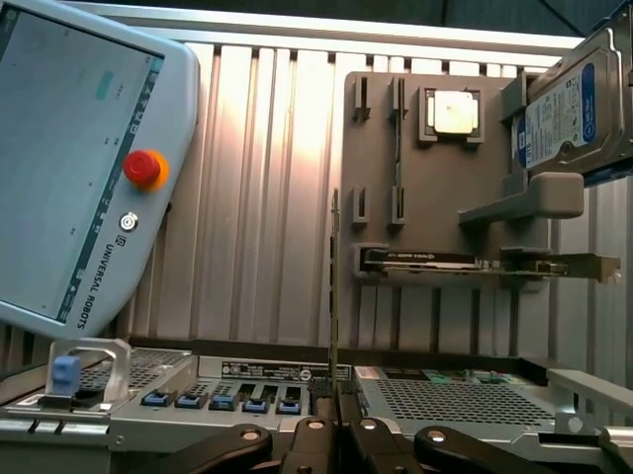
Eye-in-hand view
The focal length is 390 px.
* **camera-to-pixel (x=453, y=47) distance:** 41.3 cm.
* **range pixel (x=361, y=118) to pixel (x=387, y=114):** 2.7 cm.
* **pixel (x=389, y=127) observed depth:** 39.0 cm.
